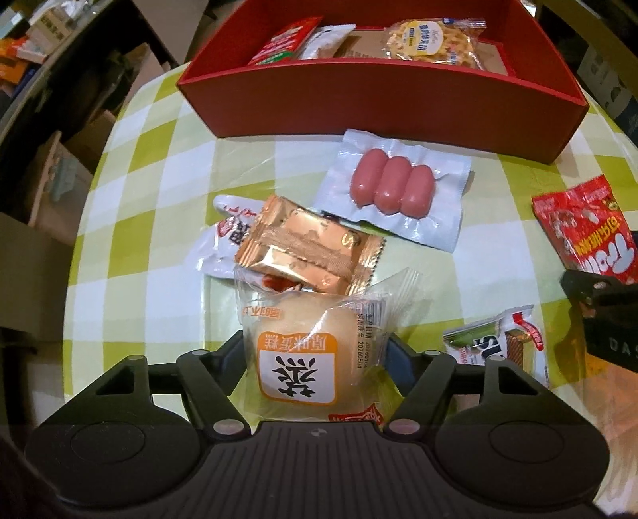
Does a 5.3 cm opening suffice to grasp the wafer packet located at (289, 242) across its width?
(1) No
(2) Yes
(2) Yes
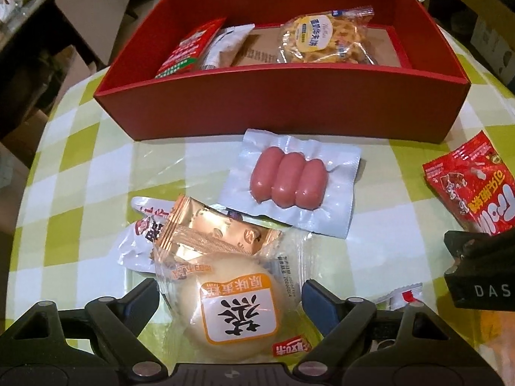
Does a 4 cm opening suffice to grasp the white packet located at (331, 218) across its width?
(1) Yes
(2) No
(2) No
